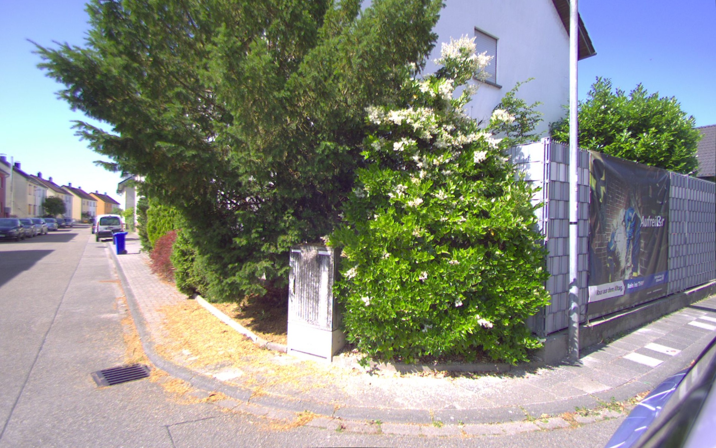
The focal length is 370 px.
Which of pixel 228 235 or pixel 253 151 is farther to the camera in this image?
pixel 228 235

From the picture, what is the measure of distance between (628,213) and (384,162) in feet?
12.0

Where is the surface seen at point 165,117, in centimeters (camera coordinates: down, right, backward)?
(-111, -212, -417)

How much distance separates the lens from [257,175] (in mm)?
3636

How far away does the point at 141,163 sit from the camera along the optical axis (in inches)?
163

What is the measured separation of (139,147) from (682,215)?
8.59 meters

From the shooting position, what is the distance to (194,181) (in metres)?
4.24

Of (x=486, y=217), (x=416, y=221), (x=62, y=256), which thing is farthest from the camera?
(x=62, y=256)

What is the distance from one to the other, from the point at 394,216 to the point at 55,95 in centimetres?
341

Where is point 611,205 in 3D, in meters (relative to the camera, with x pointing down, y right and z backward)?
(-0.18, 3.36, -4.83)

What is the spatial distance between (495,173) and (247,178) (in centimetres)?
266

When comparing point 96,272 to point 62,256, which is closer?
point 96,272

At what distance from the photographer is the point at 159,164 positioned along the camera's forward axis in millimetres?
4130

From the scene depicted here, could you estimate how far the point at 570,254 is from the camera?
13.9 ft

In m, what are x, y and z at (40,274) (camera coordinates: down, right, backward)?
(1.45, -8.56, -10.15)

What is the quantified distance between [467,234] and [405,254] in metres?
0.62

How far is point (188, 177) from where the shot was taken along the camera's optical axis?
412 centimetres

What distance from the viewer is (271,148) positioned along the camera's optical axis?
164 inches

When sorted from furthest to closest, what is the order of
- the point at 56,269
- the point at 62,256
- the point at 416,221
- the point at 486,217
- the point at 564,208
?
1. the point at 62,256
2. the point at 56,269
3. the point at 564,208
4. the point at 486,217
5. the point at 416,221

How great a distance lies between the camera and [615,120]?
10.6m

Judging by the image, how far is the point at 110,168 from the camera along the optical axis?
4.40 m

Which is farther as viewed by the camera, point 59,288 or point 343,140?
point 59,288

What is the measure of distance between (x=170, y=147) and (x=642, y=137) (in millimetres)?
12586
